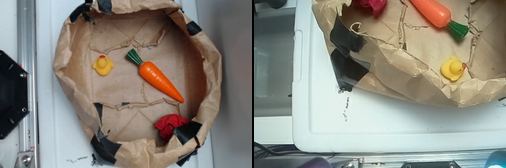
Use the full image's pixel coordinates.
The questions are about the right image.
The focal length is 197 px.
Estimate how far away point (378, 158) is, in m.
0.286
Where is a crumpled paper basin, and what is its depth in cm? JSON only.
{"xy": [419, 82], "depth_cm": 18.5}
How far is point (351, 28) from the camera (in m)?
0.168
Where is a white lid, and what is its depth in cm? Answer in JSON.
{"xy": [401, 124], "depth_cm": 29.1}
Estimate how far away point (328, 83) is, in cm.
29.9
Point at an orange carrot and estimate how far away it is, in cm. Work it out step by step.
Pixel: (428, 7)
Opposite edges: (426, 18), (440, 3)
Size in the image = sqrt((440 - 426)**2 + (18 - 3)**2) = 21 px
True size ~ 3.0 cm
Depth = focal length * true size / size in the image = 197 * 3.0 / 21 = 28.1 cm
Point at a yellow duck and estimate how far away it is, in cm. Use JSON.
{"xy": [451, 69], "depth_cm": 28.2}
